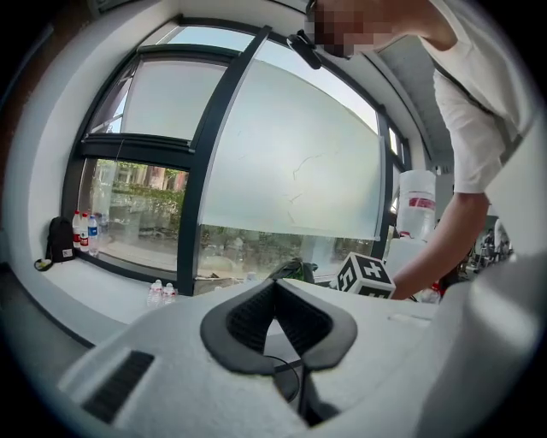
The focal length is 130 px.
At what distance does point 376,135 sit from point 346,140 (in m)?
0.692

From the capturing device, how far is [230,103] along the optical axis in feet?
1.740

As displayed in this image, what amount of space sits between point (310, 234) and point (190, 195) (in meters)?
0.756

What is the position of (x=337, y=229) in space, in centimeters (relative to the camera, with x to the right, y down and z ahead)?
(51.4, 10.2, 95.9)

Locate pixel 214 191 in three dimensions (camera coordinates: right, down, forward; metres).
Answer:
(-0.304, -0.136, 0.637)

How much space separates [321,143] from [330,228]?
0.648 m

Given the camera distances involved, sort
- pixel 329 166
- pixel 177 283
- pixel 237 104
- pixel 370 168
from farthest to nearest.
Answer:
pixel 370 168 → pixel 329 166 → pixel 237 104 → pixel 177 283

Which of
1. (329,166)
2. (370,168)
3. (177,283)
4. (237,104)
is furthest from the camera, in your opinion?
(370,168)

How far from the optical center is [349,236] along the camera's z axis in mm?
1028

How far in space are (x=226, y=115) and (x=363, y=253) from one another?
163.2 centimetres

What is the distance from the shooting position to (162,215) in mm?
569

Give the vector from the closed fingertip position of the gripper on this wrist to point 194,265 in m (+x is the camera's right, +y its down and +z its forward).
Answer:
(-0.384, 0.181, 0.431)

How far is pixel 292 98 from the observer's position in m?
0.731

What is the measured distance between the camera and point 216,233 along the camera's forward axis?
2.200ft

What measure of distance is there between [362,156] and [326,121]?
0.507 metres

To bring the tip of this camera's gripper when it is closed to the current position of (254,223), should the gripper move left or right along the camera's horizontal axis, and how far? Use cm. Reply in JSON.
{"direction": "left", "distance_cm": 11.3}

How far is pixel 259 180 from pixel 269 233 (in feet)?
1.070

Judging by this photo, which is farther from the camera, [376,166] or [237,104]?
[376,166]

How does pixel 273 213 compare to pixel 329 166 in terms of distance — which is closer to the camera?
pixel 273 213

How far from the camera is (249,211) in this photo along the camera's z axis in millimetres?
711

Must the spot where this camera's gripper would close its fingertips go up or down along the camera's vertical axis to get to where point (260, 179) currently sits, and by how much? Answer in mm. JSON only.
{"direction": "up", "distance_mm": 269}

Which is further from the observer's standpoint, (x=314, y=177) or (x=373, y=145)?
(x=373, y=145)

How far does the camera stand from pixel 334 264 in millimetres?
1006

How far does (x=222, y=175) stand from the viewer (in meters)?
0.642

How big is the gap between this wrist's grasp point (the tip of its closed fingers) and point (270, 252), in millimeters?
702

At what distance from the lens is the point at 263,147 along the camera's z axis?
0.702 m

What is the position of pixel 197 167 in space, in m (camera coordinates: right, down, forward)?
(-0.333, -0.219, 0.499)
